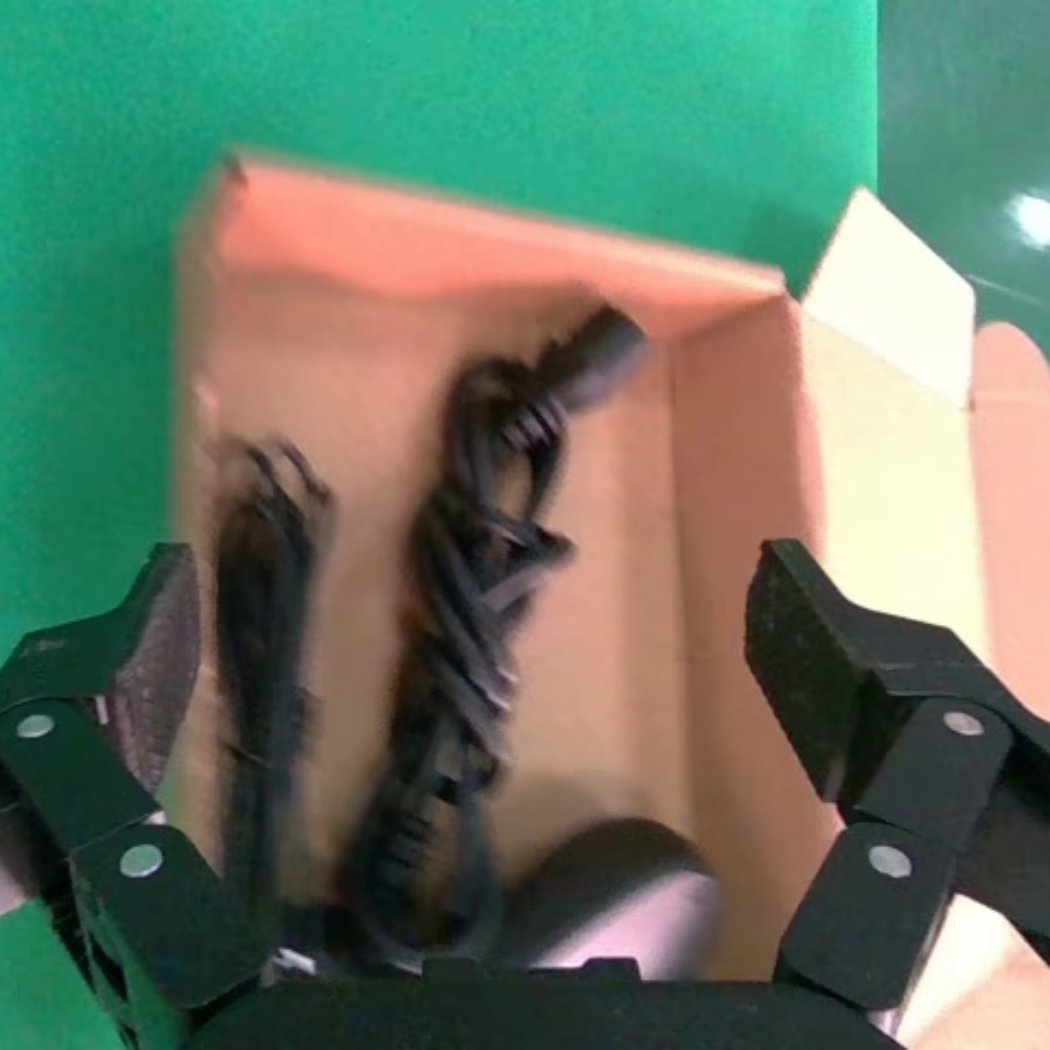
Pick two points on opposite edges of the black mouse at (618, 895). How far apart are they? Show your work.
Physical size ≈ 6.3 cm
Endpoints: (512, 886), (717, 905)
Size in pixels = √((717 − 512)² + (905 − 886)²) = 206 px
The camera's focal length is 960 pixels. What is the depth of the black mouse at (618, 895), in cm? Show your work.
Distance = focal length × physical size ÷ size in pixels = 960 × 6.3 ÷ 206 = 29.4 cm
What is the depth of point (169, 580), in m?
0.138
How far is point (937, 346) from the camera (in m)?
0.386
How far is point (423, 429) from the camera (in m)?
0.285
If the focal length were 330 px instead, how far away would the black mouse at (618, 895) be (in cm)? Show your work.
Distance = focal length × physical size ÷ size in pixels = 330 × 6.3 ÷ 206 = 10.1 cm
